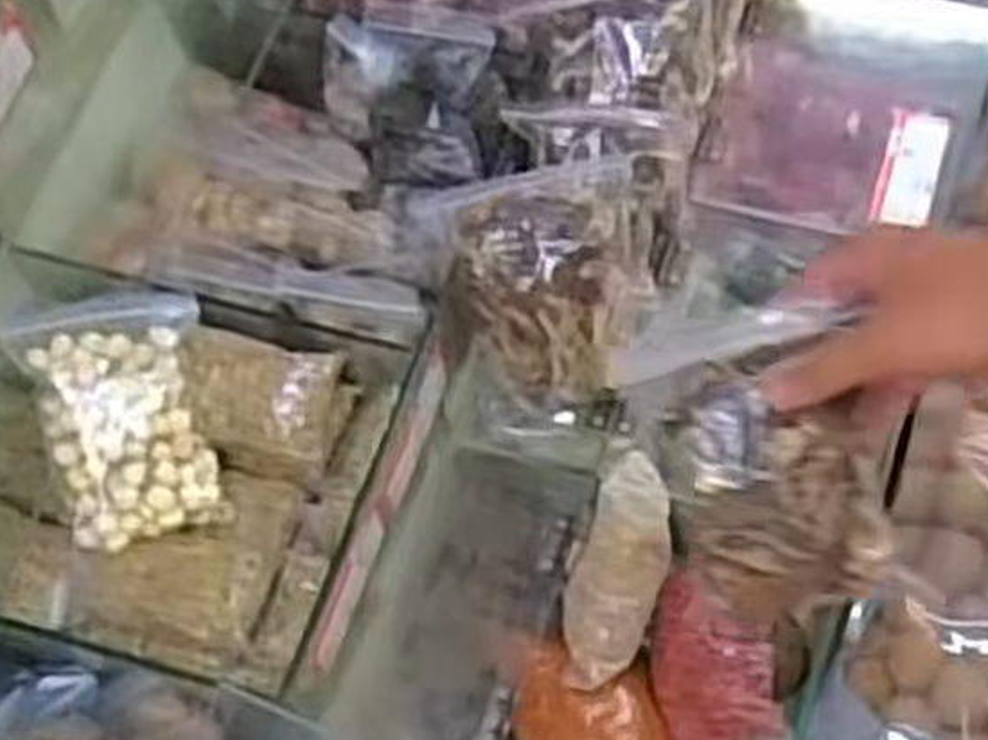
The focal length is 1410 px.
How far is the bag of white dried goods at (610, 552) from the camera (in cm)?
80.6
